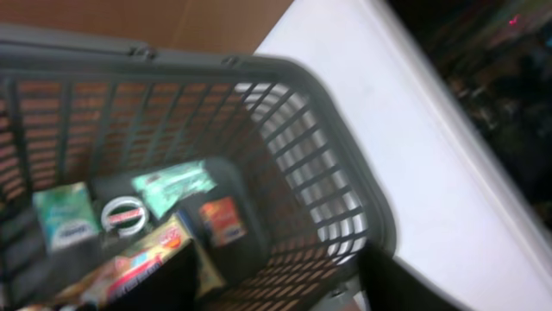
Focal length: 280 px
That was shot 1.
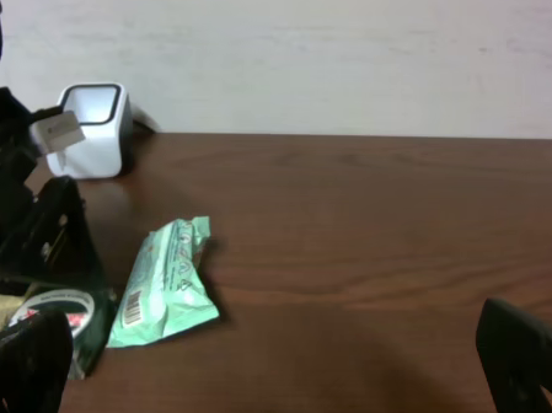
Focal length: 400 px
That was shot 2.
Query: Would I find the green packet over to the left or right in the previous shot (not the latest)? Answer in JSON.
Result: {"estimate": "left"}
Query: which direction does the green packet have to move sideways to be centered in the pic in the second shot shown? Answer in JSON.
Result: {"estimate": "right"}
